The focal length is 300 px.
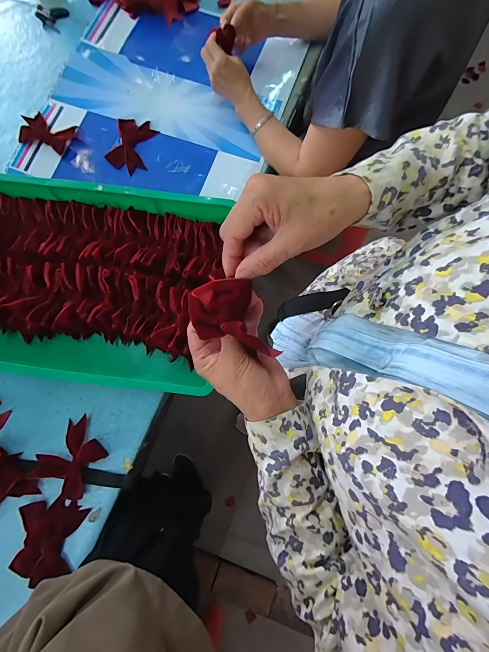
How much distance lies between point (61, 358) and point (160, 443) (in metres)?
0.853

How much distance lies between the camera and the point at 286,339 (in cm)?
37.7

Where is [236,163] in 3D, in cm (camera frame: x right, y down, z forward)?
(-1.9, -38.4, 70.5)

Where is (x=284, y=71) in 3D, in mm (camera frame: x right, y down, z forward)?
(101, -643, 754)

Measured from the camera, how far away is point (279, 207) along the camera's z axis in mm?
221

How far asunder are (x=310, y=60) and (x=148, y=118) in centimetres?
44.0

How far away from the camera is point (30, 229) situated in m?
0.626

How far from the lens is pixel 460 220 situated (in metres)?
0.239

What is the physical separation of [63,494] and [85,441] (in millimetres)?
97

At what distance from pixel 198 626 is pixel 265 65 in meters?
1.128

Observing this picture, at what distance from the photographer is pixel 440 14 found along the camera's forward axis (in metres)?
0.403

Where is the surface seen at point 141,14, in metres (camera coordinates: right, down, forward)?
(-0.267, -0.808, 0.776)

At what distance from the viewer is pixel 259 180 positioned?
0.223m

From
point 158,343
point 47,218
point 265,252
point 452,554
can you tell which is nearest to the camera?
point 452,554

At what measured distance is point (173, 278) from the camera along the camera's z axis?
24.07 inches

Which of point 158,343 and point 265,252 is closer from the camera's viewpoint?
point 265,252

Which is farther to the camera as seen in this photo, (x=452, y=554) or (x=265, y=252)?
(x=265, y=252)

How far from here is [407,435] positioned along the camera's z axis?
17.8 cm

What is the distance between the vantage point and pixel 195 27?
0.793m

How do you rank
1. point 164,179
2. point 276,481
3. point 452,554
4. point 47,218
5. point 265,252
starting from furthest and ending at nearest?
point 164,179 > point 47,218 > point 276,481 > point 265,252 > point 452,554

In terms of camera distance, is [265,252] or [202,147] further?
[202,147]

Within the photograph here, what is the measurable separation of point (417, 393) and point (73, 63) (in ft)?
3.392

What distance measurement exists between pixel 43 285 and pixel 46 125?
0.414 metres
